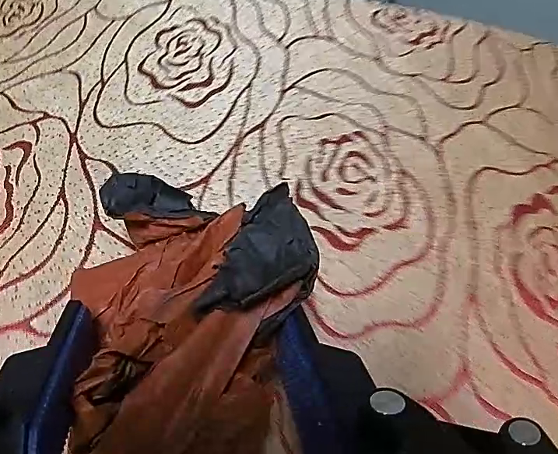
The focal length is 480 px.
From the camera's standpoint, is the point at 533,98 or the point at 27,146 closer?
the point at 27,146

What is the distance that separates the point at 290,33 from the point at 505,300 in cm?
18.5

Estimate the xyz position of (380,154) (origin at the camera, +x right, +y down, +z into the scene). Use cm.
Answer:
(4.6, -3.1, 20.7)

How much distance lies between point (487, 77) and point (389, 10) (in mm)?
77

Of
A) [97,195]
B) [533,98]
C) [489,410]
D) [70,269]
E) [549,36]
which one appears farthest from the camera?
[549,36]

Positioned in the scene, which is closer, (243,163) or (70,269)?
(70,269)

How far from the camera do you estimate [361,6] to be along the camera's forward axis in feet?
0.92

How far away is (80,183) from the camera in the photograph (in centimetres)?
18.9

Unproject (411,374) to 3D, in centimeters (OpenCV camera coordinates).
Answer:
(4.6, 4.9, 15.1)

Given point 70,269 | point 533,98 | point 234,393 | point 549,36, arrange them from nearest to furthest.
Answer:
1. point 234,393
2. point 70,269
3. point 533,98
4. point 549,36

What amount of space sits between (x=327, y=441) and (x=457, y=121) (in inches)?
7.46

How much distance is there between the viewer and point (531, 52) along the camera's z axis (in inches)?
10.58

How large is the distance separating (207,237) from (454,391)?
0.10 meters

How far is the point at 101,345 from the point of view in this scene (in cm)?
10.3

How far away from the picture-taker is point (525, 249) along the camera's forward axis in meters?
0.18

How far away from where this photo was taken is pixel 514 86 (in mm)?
247

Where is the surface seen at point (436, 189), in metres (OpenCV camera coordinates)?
(0.068, -0.015, 0.198)

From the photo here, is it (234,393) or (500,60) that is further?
(500,60)

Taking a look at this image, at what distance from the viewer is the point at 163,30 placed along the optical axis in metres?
0.26

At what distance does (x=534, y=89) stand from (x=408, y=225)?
5.54 inches

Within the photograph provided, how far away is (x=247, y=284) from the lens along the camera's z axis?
4.06 inches

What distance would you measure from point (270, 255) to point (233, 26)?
0.652 feet

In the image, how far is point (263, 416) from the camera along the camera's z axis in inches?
4.42
